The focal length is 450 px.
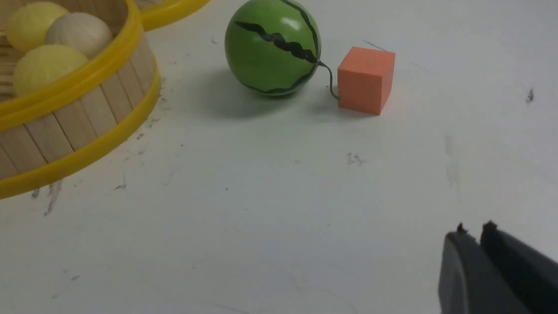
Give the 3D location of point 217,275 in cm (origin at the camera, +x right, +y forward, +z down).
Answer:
(-3.4, 25.5, 6.7)

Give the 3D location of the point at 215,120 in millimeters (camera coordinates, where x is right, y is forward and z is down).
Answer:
(-51, 359, -29)

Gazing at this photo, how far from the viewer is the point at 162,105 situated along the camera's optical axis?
0.382 m

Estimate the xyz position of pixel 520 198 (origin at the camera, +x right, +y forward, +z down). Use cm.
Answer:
(14.6, 26.8, 2.5)

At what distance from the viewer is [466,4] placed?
0.448 meters

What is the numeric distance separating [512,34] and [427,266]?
0.262 metres

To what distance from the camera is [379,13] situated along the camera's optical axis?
0.456 m

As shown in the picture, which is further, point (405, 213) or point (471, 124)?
point (471, 124)

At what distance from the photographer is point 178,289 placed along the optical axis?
251 millimetres

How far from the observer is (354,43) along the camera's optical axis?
418mm

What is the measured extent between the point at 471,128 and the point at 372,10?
0.201m

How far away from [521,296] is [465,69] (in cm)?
31.9

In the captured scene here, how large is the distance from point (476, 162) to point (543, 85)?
4.19 inches

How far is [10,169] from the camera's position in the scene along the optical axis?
311mm

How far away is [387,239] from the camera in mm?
258

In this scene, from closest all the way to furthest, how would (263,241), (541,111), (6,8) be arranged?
(263,241)
(541,111)
(6,8)

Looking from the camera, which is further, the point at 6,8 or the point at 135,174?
the point at 6,8

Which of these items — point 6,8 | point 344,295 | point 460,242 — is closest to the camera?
point 460,242

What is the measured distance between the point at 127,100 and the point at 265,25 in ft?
0.392

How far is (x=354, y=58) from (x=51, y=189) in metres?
0.235

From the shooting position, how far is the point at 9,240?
292 mm

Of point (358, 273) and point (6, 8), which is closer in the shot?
point (358, 273)

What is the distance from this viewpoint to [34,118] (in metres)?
0.295
